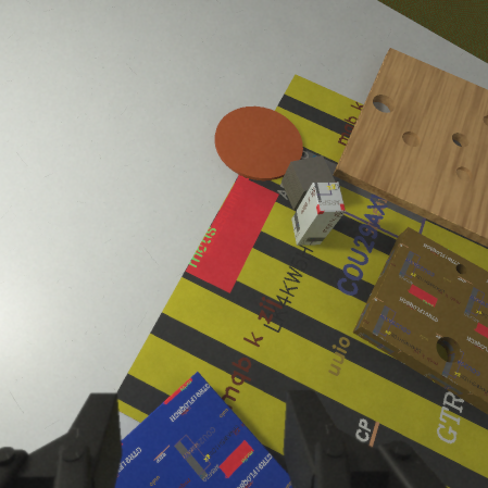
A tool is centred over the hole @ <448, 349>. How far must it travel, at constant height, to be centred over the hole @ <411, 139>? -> 8.7 inches
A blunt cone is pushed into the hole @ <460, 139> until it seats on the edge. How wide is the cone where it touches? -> 0.7 inches
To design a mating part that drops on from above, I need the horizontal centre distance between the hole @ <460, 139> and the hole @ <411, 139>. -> 2.2 inches
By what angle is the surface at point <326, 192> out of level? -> 0°
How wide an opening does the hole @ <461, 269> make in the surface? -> 0.4 inches
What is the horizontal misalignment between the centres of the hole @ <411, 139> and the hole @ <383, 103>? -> 2.0 inches
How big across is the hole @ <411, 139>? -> 0.8 inches
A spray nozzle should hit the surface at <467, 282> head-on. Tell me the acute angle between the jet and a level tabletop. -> 90°
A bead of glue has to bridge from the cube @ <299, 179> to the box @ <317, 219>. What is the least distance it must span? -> 0.4 inches
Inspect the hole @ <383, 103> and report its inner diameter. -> 1.0 inches
